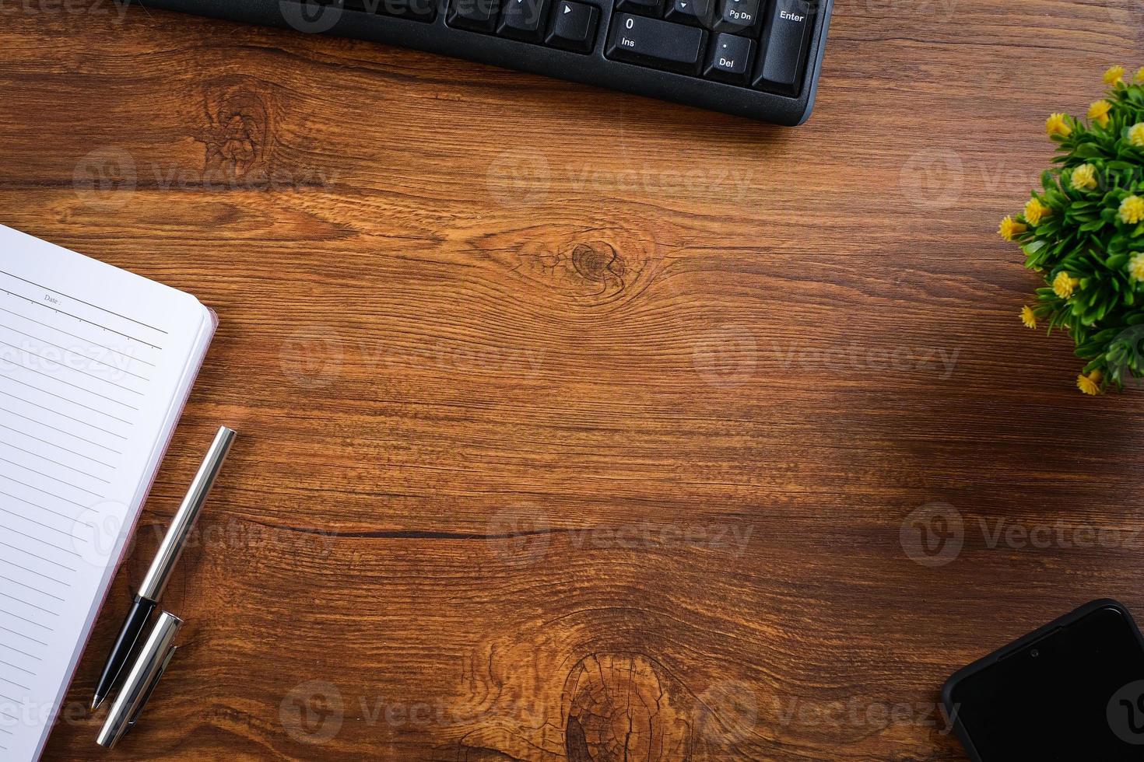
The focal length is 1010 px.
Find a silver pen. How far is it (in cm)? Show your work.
Pixel: (165, 564)
Edges: (92, 710), (229, 428)
Apparent span = sqrt((229 - 92)**2 + (710 - 428)**2) = 314 px
True span ~ 11.8 cm
Distance = focal length * true span / apparent span = 1010 * 11.8 / 314 = 38.0 cm
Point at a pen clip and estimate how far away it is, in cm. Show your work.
Pixel: (151, 688)
Edges: (128, 729), (175, 645)
Apparent span = sqrt((175 - 128)**2 + (729 - 645)**2) = 96 px
True span ~ 3.6 cm
Distance = focal length * true span / apparent span = 1010 * 3.6 / 96 = 37.9 cm
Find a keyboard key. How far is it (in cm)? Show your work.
Pixel: (656, 43)
Edges: (610, 36), (703, 51)
Apparent span = sqrt((703 - 610)**2 + (51 - 36)**2) = 94 px
True span ~ 3.6 cm
Distance = focal length * true span / apparent span = 1010 * 3.6 / 94 = 38.7 cm
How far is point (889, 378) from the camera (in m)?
0.398
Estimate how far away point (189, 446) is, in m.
0.397
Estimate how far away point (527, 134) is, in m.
0.408
